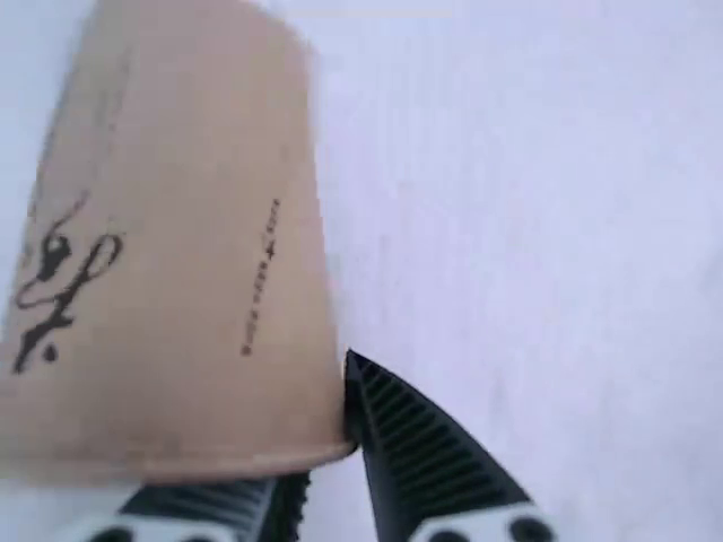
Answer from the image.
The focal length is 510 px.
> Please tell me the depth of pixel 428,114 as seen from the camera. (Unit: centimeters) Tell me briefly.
In this image, the depth of pixel 428,114 is roughly 14.1 cm.
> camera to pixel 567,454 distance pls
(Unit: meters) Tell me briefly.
The camera sees pixel 567,454 at a depth of 0.138 m.
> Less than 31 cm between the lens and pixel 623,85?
yes
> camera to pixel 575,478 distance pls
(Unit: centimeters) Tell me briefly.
Looking through the camera, pixel 575,478 is about 13.8 cm away.
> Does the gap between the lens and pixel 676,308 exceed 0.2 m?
no
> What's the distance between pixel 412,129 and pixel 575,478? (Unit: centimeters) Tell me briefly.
As the crow flies, pixel 412,129 to pixel 575,478 is 10.4 cm.
